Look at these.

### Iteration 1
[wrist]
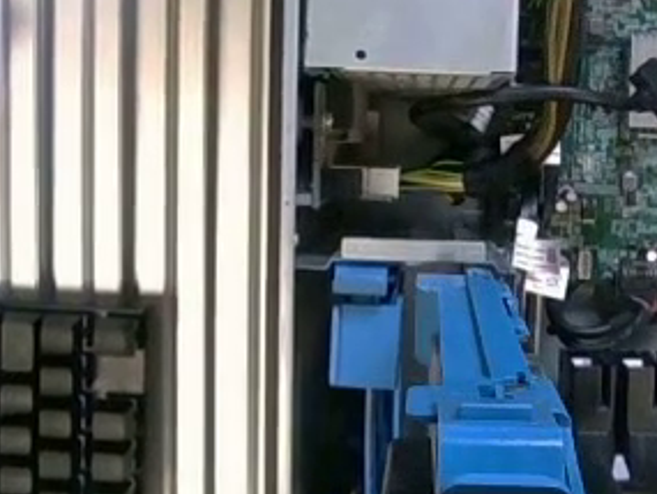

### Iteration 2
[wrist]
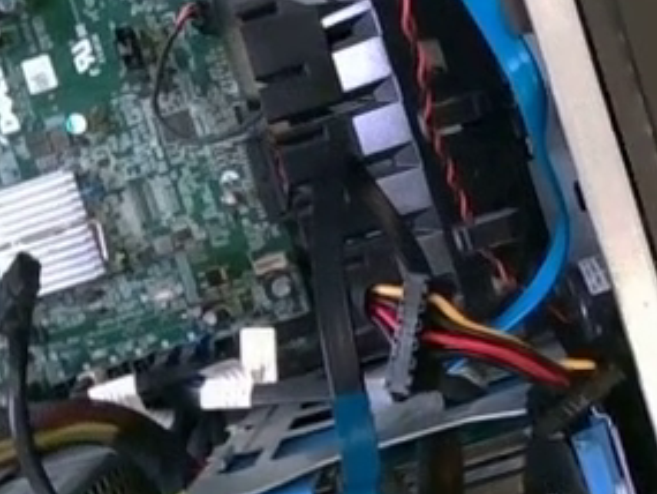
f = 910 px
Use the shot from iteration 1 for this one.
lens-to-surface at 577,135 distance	40.7 cm
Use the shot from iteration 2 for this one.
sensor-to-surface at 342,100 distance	28.3 cm

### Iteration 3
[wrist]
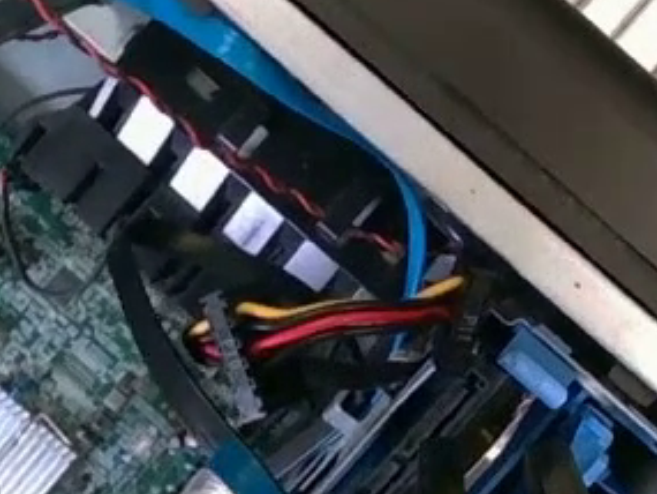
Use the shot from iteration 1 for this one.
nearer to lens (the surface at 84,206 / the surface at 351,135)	the surface at 351,135

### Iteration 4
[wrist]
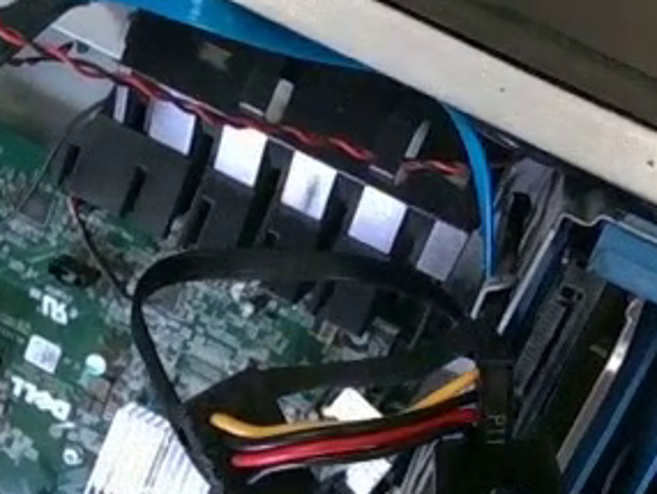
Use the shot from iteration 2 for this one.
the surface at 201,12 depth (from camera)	34.6 cm

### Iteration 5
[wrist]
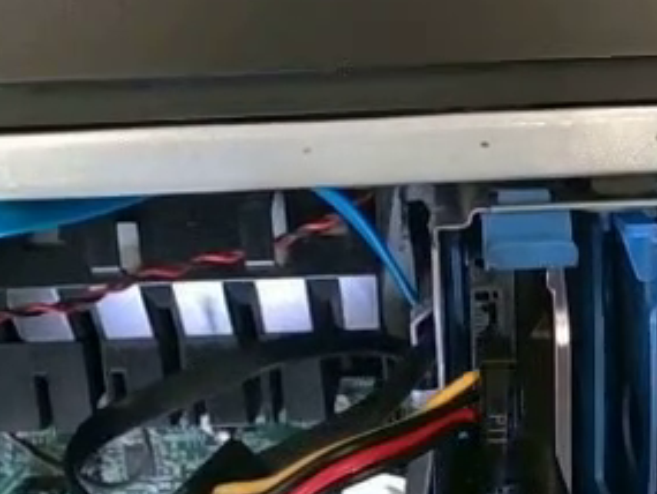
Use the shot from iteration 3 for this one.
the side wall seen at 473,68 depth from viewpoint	17.8 cm

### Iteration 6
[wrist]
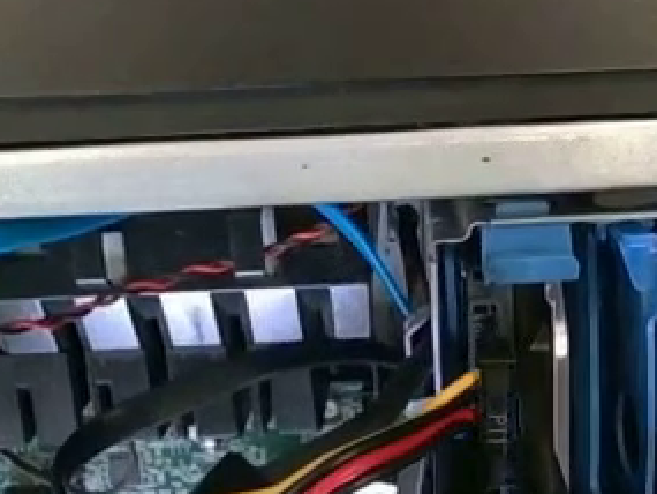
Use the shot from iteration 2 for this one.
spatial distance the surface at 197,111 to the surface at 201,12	4.0 cm
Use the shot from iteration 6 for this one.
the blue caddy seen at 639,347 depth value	19.0 cm
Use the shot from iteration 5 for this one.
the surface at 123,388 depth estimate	24.9 cm
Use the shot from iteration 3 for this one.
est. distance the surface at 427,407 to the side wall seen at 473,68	8.0 cm
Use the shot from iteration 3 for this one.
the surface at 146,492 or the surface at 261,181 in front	the surface at 261,181
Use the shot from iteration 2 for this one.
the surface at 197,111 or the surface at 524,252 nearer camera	the surface at 524,252
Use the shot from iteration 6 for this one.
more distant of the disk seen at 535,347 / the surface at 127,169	the disk seen at 535,347
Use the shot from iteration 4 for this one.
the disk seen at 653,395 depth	21.3 cm
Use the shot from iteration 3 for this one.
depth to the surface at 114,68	26.4 cm
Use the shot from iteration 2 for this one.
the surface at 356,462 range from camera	18.3 cm
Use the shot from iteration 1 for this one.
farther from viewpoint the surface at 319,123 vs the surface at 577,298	the surface at 577,298
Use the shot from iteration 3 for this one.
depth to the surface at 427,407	21.1 cm
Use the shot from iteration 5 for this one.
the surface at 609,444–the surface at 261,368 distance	8.8 cm
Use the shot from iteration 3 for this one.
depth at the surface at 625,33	34.3 cm
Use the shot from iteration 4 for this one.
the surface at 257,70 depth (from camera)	22.8 cm
